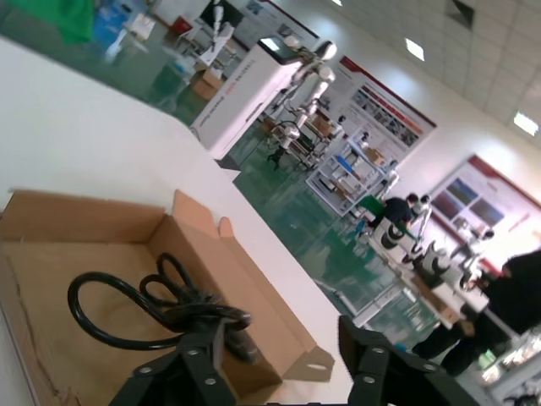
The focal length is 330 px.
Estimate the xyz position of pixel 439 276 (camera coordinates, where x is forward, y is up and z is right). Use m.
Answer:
(1.530, -0.333, 0.780)

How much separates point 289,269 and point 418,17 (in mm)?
5662

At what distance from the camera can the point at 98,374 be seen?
0.823 ft

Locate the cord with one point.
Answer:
(161, 309)

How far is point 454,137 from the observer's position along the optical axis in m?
5.72

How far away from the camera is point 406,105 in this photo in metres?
6.06

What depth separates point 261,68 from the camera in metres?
2.22

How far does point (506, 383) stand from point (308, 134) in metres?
4.88

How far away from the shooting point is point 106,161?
512 millimetres

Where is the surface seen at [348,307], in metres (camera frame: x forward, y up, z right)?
(2.496, -0.776, 0.578)

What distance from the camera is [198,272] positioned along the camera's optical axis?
1.239 ft

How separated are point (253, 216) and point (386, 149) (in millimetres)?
5792

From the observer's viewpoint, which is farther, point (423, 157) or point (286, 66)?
point (423, 157)

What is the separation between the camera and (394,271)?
65.50 inches

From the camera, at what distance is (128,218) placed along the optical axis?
1.197 feet

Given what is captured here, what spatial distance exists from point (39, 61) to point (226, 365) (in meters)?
0.66

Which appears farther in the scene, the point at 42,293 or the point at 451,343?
the point at 451,343

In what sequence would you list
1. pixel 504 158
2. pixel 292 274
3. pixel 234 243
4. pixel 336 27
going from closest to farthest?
pixel 234 243 < pixel 292 274 < pixel 504 158 < pixel 336 27
